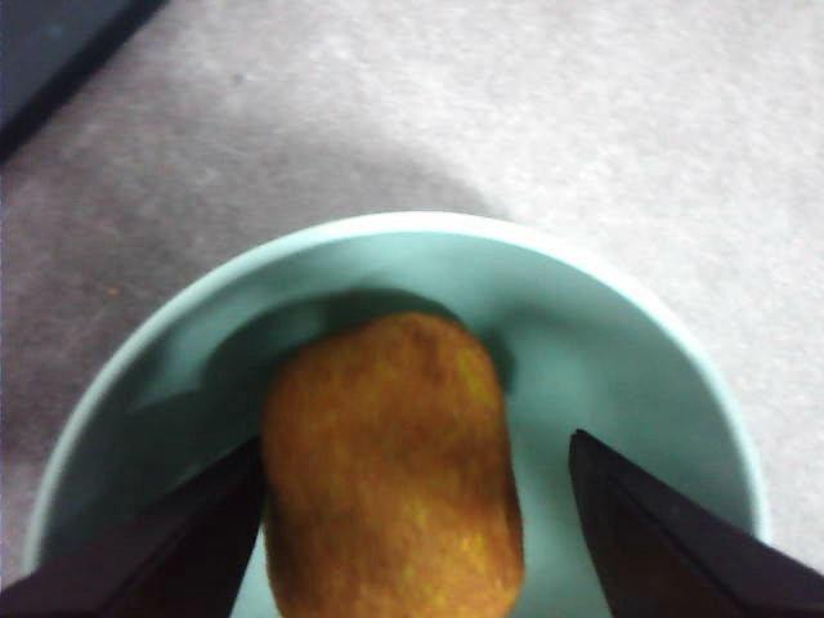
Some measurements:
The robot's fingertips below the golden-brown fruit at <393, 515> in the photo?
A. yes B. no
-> B
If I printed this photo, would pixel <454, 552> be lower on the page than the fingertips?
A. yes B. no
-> A
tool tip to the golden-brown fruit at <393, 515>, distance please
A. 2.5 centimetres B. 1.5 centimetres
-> A
